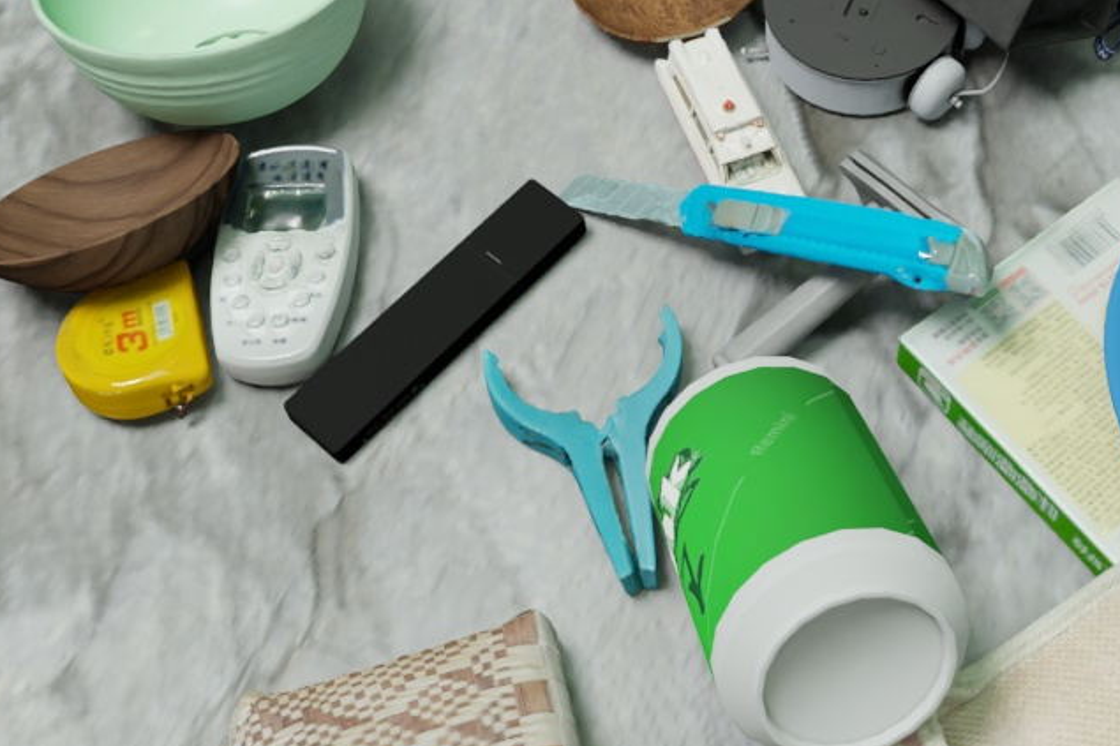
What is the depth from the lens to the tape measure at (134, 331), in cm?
68.4
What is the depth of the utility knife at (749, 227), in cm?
68.6
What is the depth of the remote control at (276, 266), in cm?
71.1
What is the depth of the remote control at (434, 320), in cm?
70.3
